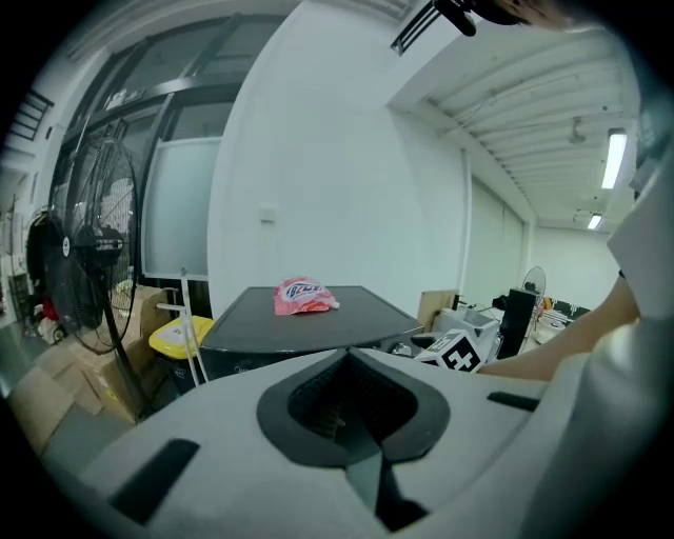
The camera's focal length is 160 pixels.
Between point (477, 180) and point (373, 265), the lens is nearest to point (373, 265).
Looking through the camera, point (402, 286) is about 51.5 inches away.
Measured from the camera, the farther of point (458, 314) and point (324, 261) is point (458, 314).
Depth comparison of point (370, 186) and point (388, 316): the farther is point (370, 186).
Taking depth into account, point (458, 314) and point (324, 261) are 57.9 inches apart.
